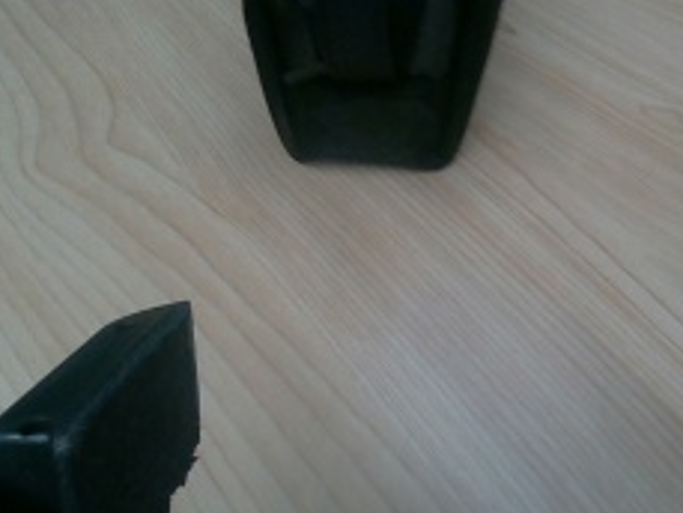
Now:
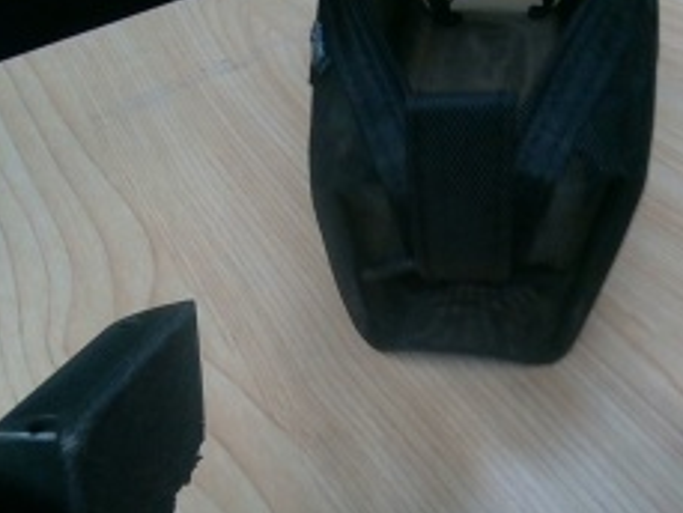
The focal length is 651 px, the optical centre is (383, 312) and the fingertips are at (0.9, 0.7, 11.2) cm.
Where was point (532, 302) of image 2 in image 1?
[420, 112]
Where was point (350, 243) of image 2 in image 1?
[273, 47]
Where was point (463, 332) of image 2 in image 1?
[366, 140]
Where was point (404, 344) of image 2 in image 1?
[319, 155]
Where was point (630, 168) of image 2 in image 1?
out of view
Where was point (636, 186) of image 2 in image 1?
[493, 3]
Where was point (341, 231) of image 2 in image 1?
[265, 37]
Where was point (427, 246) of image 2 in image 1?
[331, 45]
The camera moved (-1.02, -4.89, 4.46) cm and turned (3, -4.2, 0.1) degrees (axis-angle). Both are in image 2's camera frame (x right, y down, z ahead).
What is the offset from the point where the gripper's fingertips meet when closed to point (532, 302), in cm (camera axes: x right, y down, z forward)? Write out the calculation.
Same point in image 1: (420, 112)
Lens distortion: small
With the camera's turn undone = (420, 112) rotated by (-3, 4.2, -0.1) degrees = (467, 147)
Parallax in y = 147 − 302 = -155 px
Pixels from centre = 147 − 312 = -165 px
Depth = (focal length × move down − pixels from centre × move ahead) ÷ parallax = (651 × (-4.89) − (-165) × 4.46) ÷ (-155) = (-3183.39 − (-735.9)) ÷ (-155) = -2447.49 ÷ (-155) = 15.8 cm
Right of the camera = (x − centre x) × depth ÷ focal length = (532 − 383) × 15.8 ÷ 651 = 3.6 cm
Down from the camera = (y − centre y) × depth ÷ focal length = (302 − 312) × 15.8 ÷ 651 = -0.2 cm
Offset = (right, down, depth) − fingertips = (3.6, -0.2, 15.8) − (0.9, 0.7, 11.2) = (2.7, -0.9, 4.6) cm
Between the fingers? no
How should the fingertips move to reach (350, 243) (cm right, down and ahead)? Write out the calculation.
Same point in image 1: (273, 47)
Lens distortion: small
With the camera's turn undone = (273, 47) rotated by (-3, 4.2, -0.1) degrees = (323, 88)
Parallax in y = 88 − 243 = -155 px
Pixels from centre = 88 − 312 = -224 px
Depth = (focal length × move down − pixels from centre × move ahead) ÷ parallax = (651 × (-4.89) − (-224) × 4.46) ÷ (-155) = (-3183.39 − (-999.04)) ÷ (-155) = -2184.35 ÷ (-155) = 14.1 cm
Right of the camera = (x − centre x) × depth ÷ focal length = (350 − 383) × 14.1 ÷ 651 = -0.7 cm
Down from the camera = (y − centre y) × depth ÷ focal length = (243 − 312) × 14.1 ÷ 651 = -1.5 cm
Offset = (right, down, depth) − fingertips = (-0.7, -1.5, 14.1) − (0.9, 0.7, 11.2) = (-1.6, -2.2, 2.9) cm
Between the fingers? no
